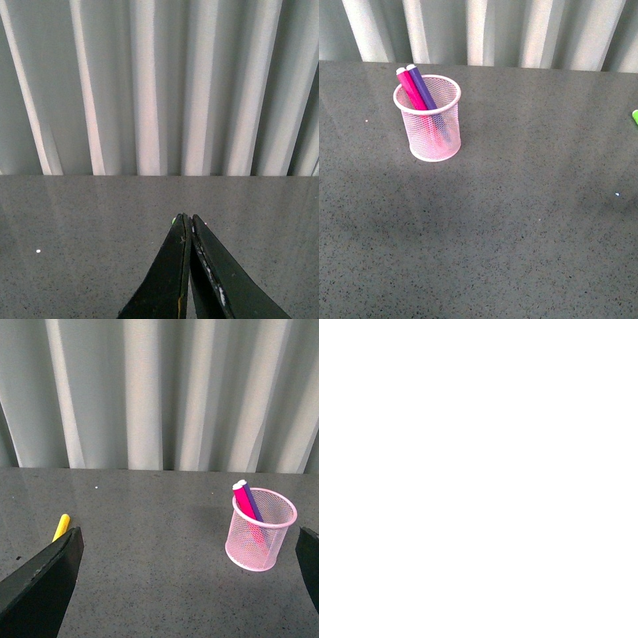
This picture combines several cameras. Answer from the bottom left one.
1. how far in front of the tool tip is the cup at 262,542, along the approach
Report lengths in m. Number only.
0.200
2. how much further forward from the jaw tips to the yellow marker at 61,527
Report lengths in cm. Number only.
27.9
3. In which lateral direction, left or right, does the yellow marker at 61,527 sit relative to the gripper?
left
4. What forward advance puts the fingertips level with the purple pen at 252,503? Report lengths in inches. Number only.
9.2
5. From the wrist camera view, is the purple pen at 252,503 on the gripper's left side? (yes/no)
no
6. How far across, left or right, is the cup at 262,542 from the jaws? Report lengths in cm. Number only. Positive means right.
13.0
